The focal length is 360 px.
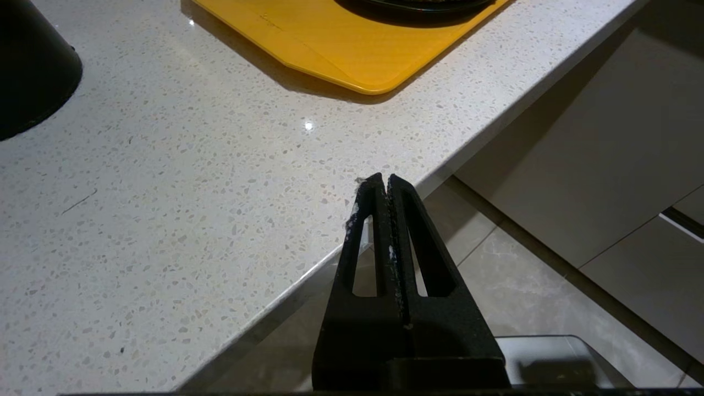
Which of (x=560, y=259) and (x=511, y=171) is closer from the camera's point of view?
(x=511, y=171)

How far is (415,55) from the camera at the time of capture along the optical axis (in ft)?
1.04

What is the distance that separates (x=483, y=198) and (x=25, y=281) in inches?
45.42

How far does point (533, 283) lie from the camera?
1.04 meters

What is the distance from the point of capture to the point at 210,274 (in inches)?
8.48

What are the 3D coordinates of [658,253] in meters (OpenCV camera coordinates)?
(0.653, 0.112, 0.746)

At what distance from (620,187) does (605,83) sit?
0.759 feet

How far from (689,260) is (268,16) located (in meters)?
0.89

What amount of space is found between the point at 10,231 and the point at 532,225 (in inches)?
42.14

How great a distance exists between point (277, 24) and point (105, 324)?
28.9 centimetres

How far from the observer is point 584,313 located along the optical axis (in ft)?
3.23

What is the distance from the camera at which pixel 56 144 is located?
271mm

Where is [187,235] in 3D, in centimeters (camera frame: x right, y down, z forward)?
(-10.7, 2.2, 22.9)

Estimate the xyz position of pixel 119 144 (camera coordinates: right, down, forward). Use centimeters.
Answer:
(-17.8, -4.3, 27.0)

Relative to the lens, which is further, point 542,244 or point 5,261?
point 542,244

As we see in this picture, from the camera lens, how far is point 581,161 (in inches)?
30.02

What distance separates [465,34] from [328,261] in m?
0.26

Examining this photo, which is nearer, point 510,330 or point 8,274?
point 8,274

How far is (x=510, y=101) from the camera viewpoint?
290 mm

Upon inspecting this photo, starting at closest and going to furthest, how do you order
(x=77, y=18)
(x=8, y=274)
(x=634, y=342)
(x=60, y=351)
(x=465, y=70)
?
(x=60, y=351) < (x=8, y=274) < (x=465, y=70) < (x=77, y=18) < (x=634, y=342)

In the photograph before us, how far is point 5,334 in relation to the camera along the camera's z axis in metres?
0.20

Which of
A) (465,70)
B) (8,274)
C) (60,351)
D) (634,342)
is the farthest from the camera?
(634,342)

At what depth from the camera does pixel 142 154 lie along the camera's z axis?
265 millimetres
